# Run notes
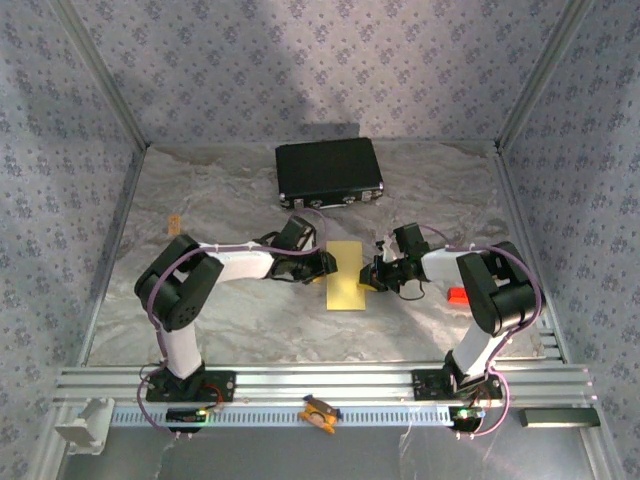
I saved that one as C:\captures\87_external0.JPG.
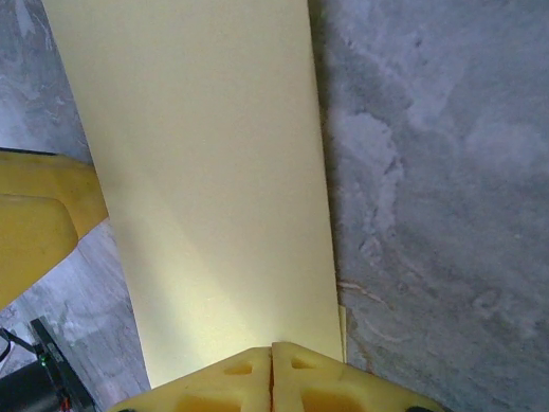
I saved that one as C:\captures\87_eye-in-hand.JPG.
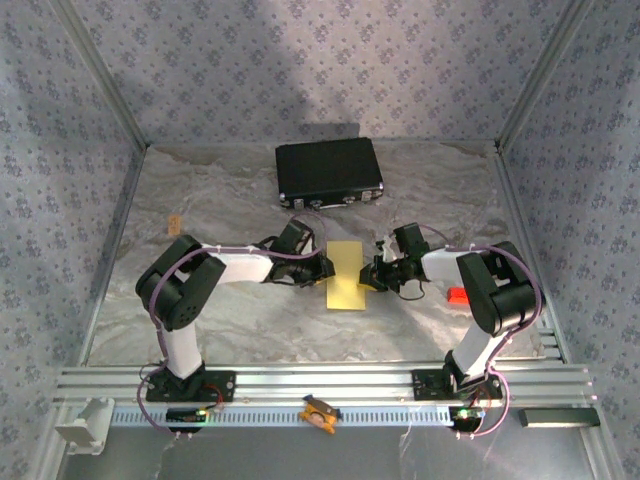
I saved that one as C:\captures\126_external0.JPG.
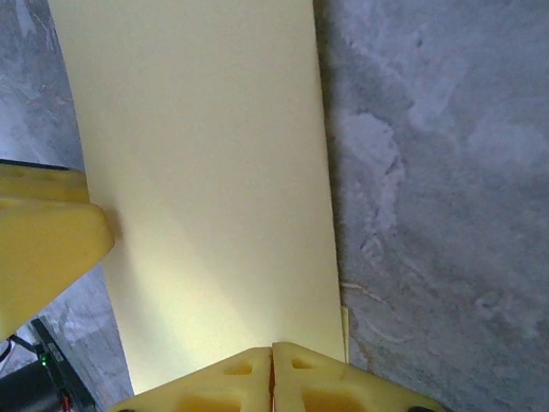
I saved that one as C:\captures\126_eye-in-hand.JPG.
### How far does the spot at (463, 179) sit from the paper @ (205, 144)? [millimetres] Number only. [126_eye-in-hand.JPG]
52

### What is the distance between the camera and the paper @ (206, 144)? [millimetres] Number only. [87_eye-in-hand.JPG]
87

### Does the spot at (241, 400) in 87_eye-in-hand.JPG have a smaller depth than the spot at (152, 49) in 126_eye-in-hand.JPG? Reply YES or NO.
YES.

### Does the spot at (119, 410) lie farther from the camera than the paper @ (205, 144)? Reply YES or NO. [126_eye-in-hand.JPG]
NO.

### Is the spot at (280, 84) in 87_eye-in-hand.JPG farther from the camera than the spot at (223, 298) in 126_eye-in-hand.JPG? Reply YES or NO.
NO.

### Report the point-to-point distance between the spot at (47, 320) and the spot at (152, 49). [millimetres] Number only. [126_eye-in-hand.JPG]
461

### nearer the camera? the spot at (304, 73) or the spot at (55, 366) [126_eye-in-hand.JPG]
spot at (304, 73)

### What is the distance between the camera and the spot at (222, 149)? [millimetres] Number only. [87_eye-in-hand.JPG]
83

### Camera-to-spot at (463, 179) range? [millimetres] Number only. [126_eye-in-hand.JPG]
50

